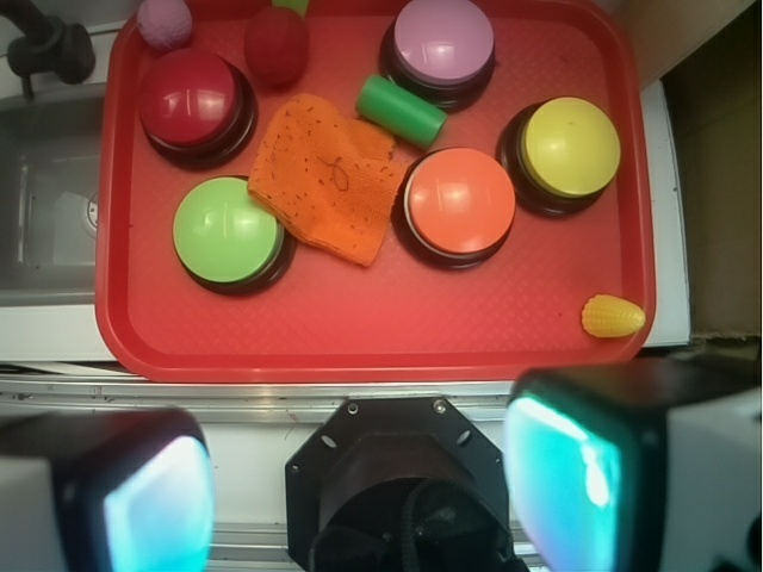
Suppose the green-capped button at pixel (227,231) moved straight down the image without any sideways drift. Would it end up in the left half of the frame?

yes

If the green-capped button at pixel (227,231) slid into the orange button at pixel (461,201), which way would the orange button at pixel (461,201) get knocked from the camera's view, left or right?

right

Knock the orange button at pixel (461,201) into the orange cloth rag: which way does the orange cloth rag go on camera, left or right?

left

